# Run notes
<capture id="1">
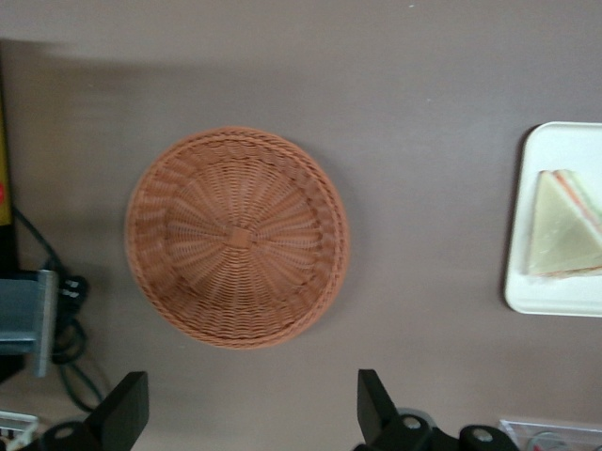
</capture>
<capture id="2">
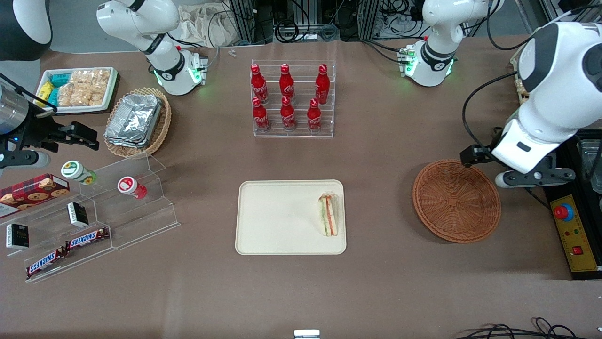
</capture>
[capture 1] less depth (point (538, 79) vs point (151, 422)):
point (538, 79)
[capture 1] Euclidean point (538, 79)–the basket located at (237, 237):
45.4 centimeters
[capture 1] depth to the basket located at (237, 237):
51.1 centimeters
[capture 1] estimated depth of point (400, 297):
52.7 centimeters
